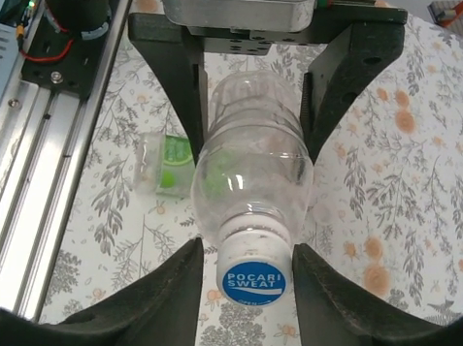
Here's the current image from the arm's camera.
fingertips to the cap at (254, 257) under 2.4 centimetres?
yes

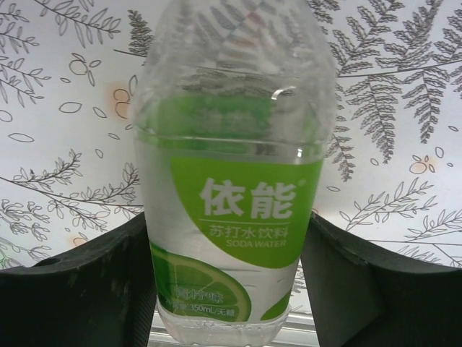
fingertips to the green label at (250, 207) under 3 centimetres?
no

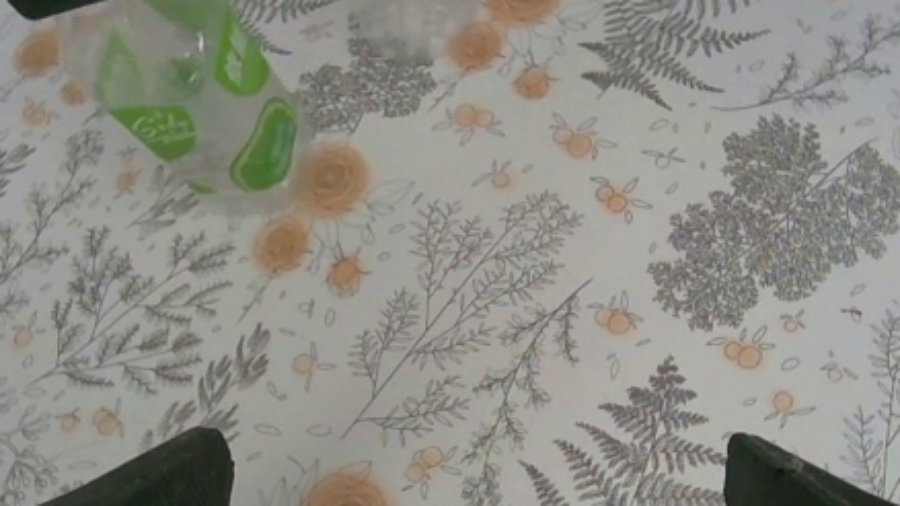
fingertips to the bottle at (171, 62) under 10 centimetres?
no

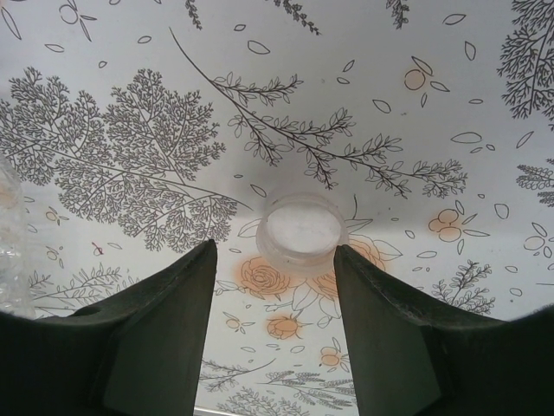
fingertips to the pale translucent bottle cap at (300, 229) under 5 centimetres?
yes

